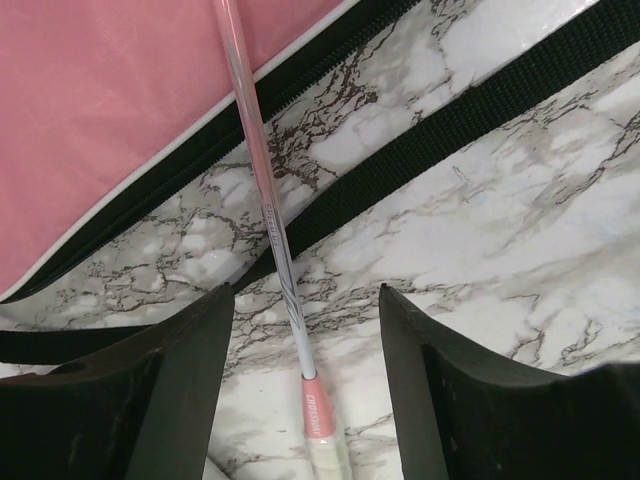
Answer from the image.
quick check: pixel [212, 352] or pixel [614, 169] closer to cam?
pixel [212, 352]
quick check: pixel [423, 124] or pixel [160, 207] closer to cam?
pixel [423, 124]
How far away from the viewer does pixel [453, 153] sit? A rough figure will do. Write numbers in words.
fifteen centimetres
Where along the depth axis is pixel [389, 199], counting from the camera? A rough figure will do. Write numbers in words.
seventeen centimetres
